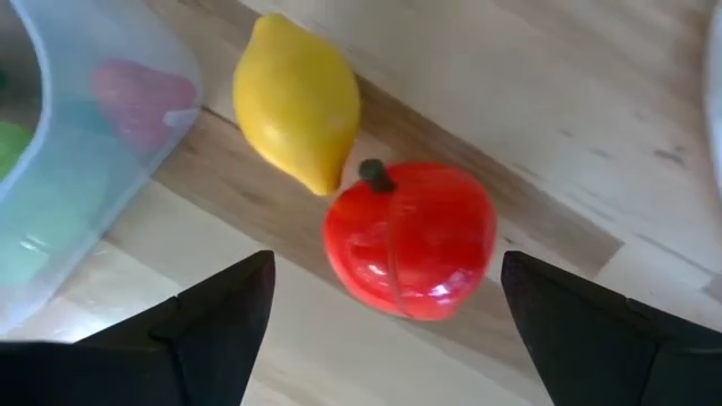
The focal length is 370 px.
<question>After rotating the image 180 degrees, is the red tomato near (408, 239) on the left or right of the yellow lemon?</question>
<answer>left</answer>
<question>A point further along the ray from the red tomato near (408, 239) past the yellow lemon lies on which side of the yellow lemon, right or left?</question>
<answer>left</answer>
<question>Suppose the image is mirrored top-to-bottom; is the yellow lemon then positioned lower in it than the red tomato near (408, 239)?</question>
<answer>yes</answer>
